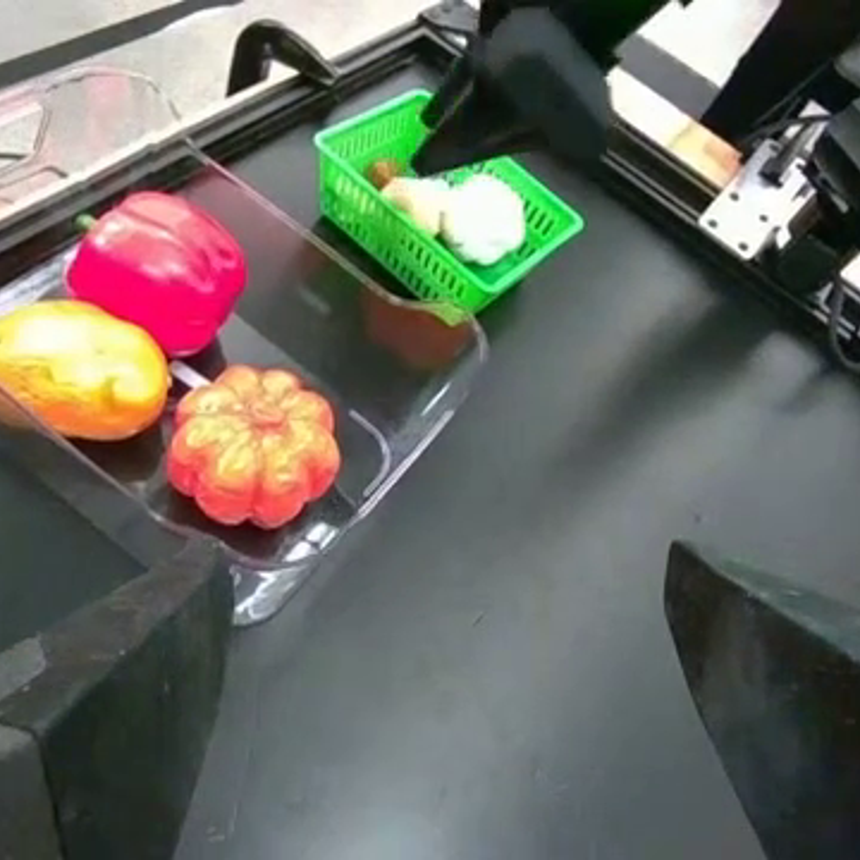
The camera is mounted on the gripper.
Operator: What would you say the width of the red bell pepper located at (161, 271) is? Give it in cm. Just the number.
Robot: 7.9
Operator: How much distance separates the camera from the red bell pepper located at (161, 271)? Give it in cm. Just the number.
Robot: 37.9
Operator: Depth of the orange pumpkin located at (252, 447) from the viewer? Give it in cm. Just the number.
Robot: 35.0
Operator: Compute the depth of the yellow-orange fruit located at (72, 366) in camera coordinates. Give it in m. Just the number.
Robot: 0.348
